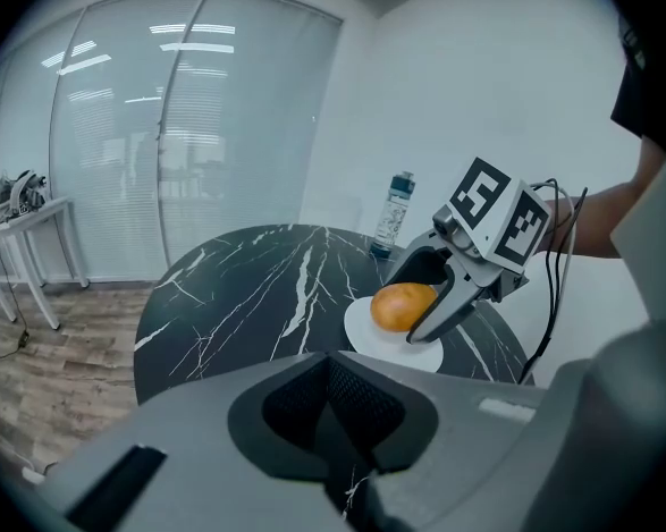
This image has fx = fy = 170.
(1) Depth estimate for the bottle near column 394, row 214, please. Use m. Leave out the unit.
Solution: 0.488
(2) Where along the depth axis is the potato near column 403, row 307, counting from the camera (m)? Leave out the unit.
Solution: 0.178
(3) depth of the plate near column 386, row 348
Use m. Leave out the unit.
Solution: 0.209
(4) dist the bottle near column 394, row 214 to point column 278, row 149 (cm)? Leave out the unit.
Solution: 108.9
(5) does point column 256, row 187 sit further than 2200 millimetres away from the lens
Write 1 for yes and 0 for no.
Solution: 0
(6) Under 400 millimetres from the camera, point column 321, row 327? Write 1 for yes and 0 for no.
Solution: 1
